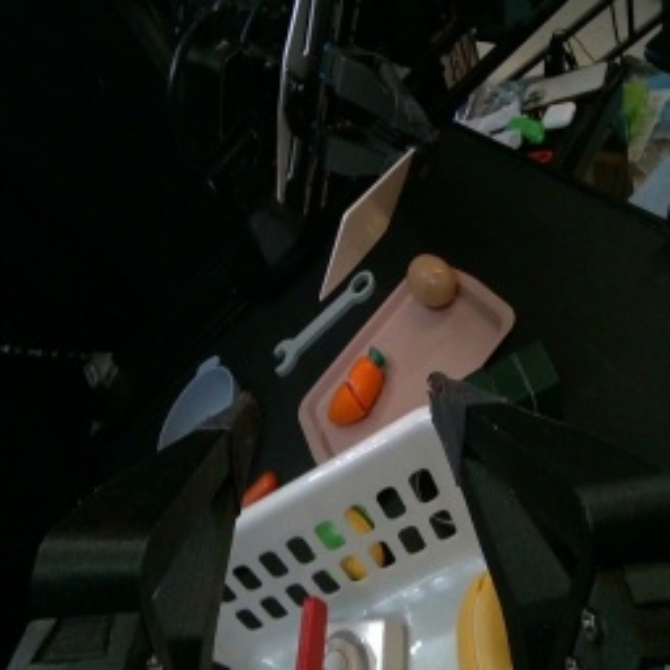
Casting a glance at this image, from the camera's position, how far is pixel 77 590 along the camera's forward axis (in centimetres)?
6.8

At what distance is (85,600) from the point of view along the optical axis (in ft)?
0.224

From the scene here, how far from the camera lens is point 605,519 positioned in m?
0.072

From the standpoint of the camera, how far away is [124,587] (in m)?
0.068

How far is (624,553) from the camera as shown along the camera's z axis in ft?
0.234

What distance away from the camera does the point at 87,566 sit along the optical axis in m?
0.069
